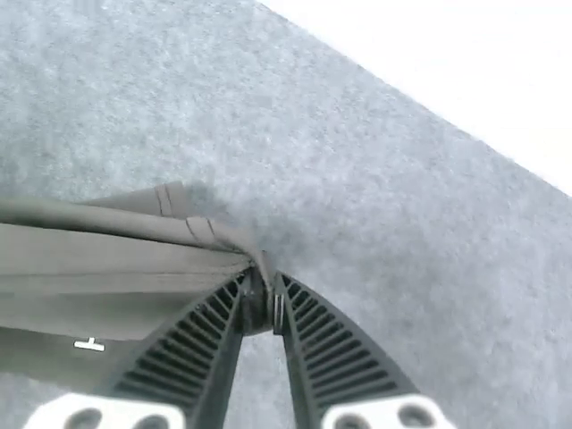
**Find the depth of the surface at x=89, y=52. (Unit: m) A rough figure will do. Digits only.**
0.33

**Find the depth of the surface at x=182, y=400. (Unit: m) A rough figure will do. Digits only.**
0.07

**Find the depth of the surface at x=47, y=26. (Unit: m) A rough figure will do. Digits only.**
0.32

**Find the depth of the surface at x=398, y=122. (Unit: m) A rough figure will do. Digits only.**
0.37

